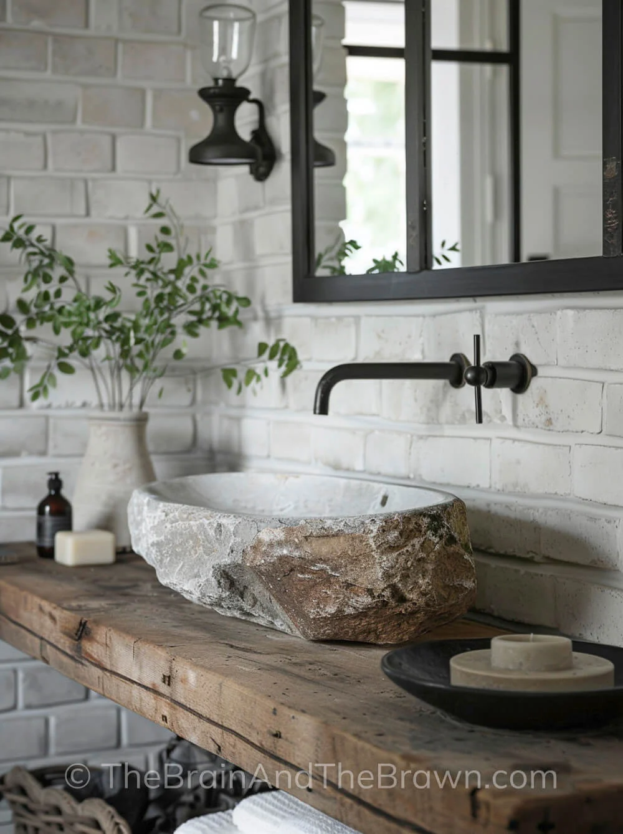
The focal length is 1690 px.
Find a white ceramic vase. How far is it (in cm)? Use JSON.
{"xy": [112, 473], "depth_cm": 286.5}
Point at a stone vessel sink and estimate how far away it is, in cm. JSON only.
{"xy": [310, 552], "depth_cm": 207.6}
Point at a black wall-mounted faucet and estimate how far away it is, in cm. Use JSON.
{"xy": [435, 370], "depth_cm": 236.5}
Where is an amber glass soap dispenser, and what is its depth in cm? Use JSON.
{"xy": [52, 516], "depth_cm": 285.8}
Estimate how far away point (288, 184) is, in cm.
285.5
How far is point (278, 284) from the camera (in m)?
2.903
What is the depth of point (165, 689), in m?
2.159
